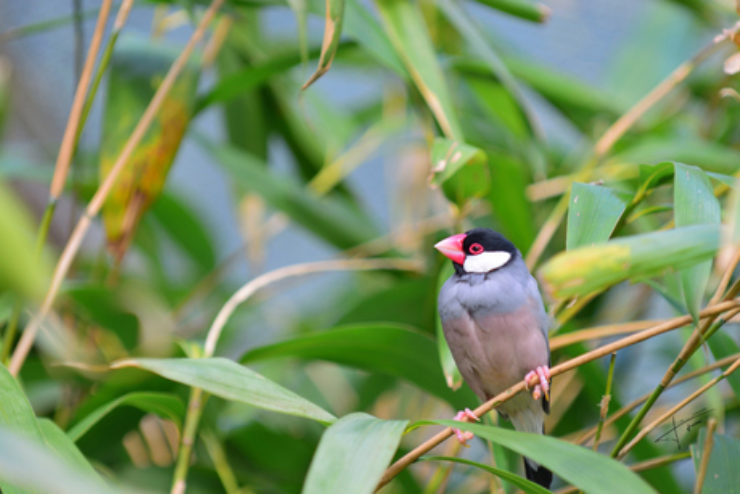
(1) What's the z-distance of pixel 491,341 from the camera?
1: 40.9 centimeters
2: 60.7 centimeters
Solution: 1
(2) Estimate depth: the bamboo stem at pixel 613,139.
1: 48.1 centimeters
2: 105.2 centimeters
3: 22.0 centimeters
Solution: 1
(3) Given 50 centimeters, is the green leaf at pixel 374,356 nearer the camera than that?
1: Yes
2: No
Solution: 1
(4) is pixel 695,243 behind pixel 423,69 depth-wise
1: No
2: Yes
Solution: 1
(5) What distance separates the thin branch at pixel 600,332 from the camera?
1: 41.9 centimeters
2: 83.5 centimeters
3: 166.4 centimeters
4: 331.6 centimeters
Solution: 1
